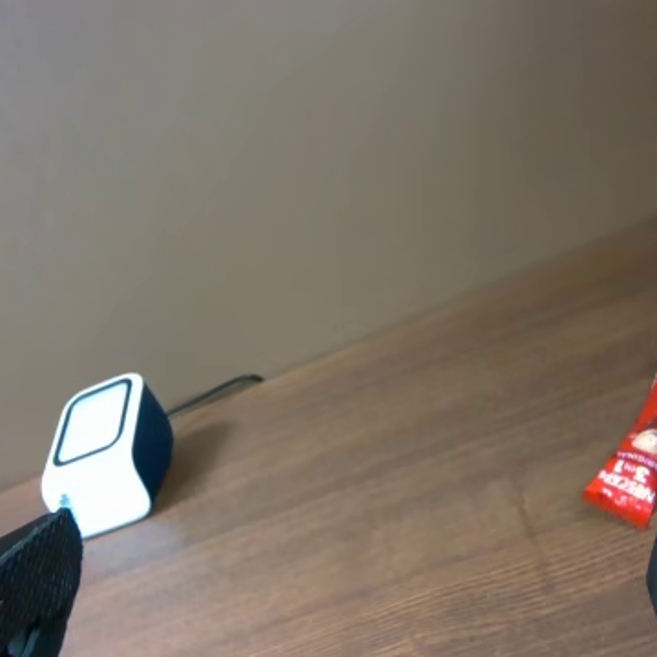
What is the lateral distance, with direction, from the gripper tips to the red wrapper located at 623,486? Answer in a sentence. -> The left/right displacement of the red wrapper located at 623,486 relative to the tool tip is 13.8 cm right.
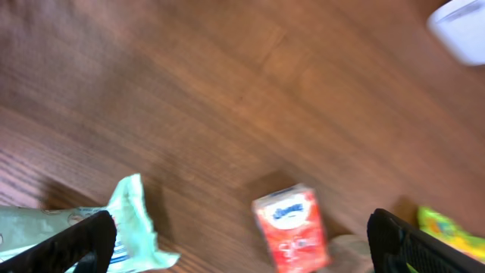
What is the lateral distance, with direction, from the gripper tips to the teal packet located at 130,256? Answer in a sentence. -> The left/right displacement of the teal packet located at 130,256 relative to the tool tip is 9.2 cm left.
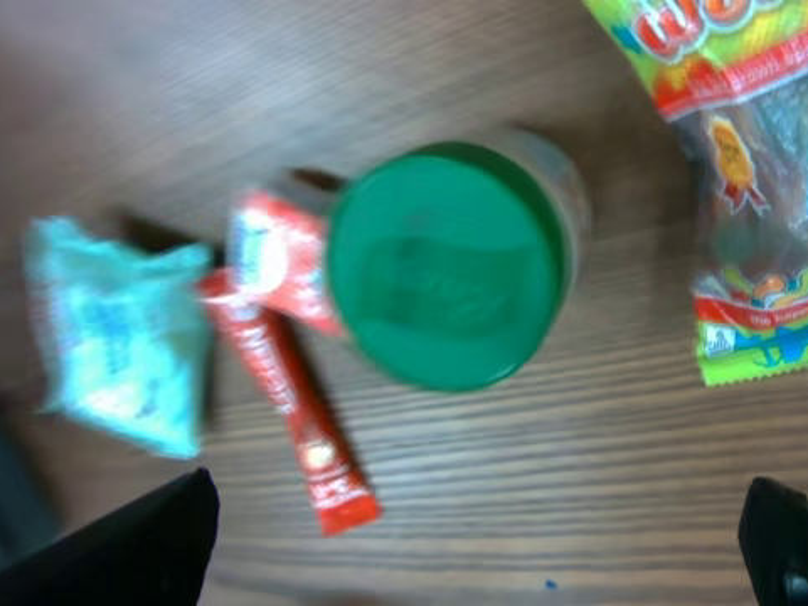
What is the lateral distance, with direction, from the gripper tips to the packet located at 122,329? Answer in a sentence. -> The left/right displacement of the packet located at 122,329 relative to the tool tip is 17.2 cm left.
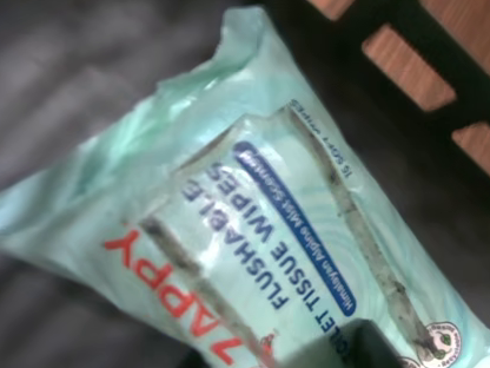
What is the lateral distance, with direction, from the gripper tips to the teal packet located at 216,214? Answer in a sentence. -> The left/right displacement of the teal packet located at 216,214 relative to the tool tip is 1.4 cm left.
